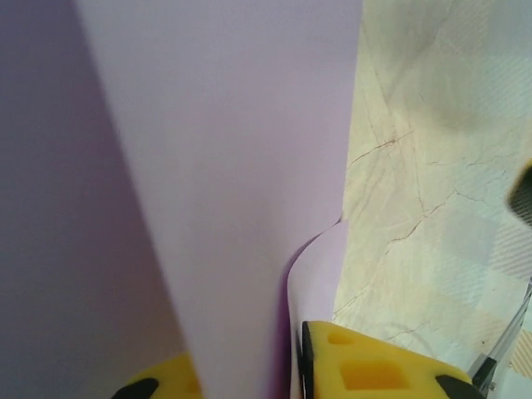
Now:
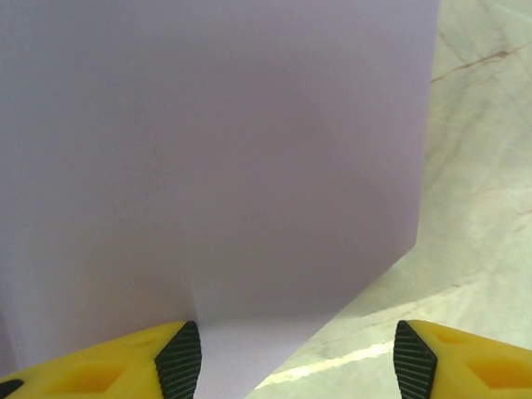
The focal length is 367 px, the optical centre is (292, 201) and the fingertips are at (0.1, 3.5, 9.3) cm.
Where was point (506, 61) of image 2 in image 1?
[394, 146]
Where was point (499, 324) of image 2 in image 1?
[370, 321]
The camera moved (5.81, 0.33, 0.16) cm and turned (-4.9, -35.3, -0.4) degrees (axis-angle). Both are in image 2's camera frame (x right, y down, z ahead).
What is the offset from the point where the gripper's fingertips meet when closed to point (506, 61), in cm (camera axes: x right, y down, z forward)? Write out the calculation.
Same point in image 1: (394, 146)
Lens distortion: small
With the camera's turn undone = (394, 146) rotated by (4.9, 35.3, 0.4) degrees = (752, 76)
Parallax in x = 752 − 506 = 246 px
Pixels from centre = 752 − 292 = 460 px
Depth = (focal length × move right − pixels from centre × move ahead) ÷ parallax = (367 × 5.81 − 460 × 0.16) ÷ 246 = (2132.27 − 73.6) ÷ 246 = 2058.67 ÷ 246 = 8.4 cm
Right of the camera = (x − centre x) × depth ÷ focal length = (506 − 292) × 8.4 ÷ 367 = 4.9 cm
Down from the camera = (y − centre y) × depth ÷ focal length = (61 − 201) × 8.4 ÷ 367 = -3.2 cm
From the fingertips = (right, down, depth) − fingertips = (4.9, -3.2, 8.4) − (0.1, 3.5, 9.3) = (4.8, -6.7, -0.9) cm
Between the fingers? no
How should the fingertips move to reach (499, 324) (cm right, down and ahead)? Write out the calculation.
Same point in image 1: (370, 321)
Lens distortion: small
With the camera's turn undone = (370, 321) rotated by (4.9, 35.3, 0.4) degrees = (680, 331)
Parallax in x = 680 − 499 = 181 px
Pixels from centre = 680 − 292 = 388 px
Depth = (focal length × move right − pixels from centre × move ahead) ÷ parallax = (367 × 5.81 − 388 × 0.16) ÷ 181 = (2132.27 − 62.08) ÷ 181 = 2070.19 ÷ 181 = 11.4 cm
Right of the camera = (x − centre x) × depth ÷ focal length = (499 − 292) × 11.4 ÷ 367 = 6.4 cm
Down from the camera = (y − centre y) × depth ÷ focal length = (324 − 201) × 11.4 ÷ 367 = 3.8 cm
From the fingertips = (right, down, depth) − fingertips = (6.4, 3.8, 11.4) − (0.1, 3.5, 9.3) = (6.3, 0.3, 2.1) cm
Between the fingers? no
